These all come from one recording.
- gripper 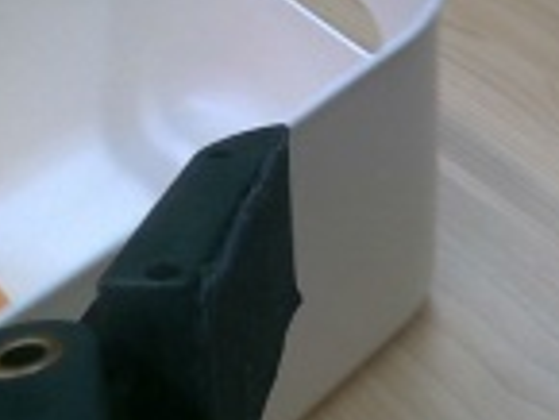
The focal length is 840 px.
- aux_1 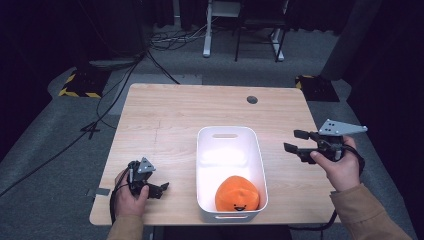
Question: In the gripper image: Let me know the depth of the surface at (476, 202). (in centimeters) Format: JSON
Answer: {"value_cm": 34.4}

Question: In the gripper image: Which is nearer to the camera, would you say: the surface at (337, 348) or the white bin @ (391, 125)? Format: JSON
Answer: {"value": "white bin @ (391, 125)"}

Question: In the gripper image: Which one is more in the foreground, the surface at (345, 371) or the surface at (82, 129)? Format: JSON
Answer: {"value": "surface at (345, 371)"}

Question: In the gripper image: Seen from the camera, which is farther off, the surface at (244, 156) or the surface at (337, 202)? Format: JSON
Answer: {"value": "surface at (337, 202)"}

